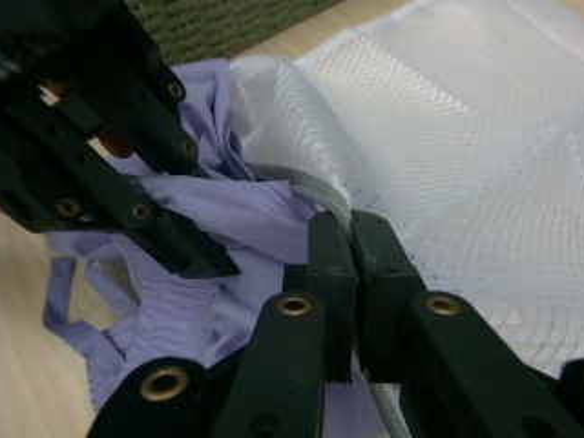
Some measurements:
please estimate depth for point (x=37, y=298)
0.236 metres
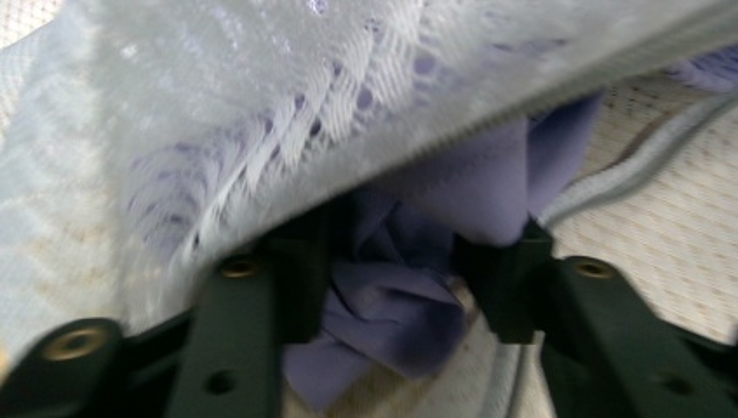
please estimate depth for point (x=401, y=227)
0.104 metres
